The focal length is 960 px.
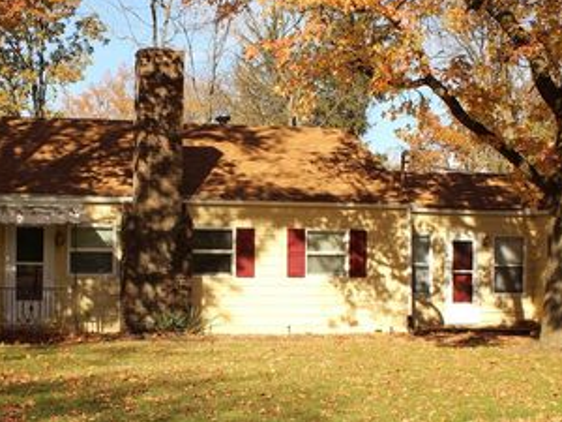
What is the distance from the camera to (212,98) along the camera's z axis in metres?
43.3

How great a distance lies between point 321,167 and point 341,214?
66.8 inches

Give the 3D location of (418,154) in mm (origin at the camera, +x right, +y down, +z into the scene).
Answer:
(6180, -2529, 44531)

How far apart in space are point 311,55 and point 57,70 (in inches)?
861

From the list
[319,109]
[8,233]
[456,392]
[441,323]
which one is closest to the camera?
[456,392]

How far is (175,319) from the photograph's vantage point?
19175 mm

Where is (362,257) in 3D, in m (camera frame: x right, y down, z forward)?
(1.75, 1.02, 21.08)

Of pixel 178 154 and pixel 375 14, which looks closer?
pixel 375 14

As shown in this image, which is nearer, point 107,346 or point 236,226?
point 107,346

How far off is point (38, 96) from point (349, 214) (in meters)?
20.0

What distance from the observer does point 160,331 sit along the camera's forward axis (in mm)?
19074

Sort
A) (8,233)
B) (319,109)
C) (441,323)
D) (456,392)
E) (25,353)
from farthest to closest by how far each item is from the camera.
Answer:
(319,109), (441,323), (8,233), (25,353), (456,392)

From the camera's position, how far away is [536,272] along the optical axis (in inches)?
924

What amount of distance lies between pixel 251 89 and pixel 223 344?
89.7 feet

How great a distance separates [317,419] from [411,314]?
37.6ft

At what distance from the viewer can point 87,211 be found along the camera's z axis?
19.4m

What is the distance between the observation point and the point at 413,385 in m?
12.8

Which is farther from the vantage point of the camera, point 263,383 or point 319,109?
point 319,109

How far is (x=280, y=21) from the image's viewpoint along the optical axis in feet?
113

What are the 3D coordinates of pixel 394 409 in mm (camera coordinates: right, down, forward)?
(1273, 2251, 10976)

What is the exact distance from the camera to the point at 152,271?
63.4 feet

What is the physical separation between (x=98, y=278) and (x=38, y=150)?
365 cm

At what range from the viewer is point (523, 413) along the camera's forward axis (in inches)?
430
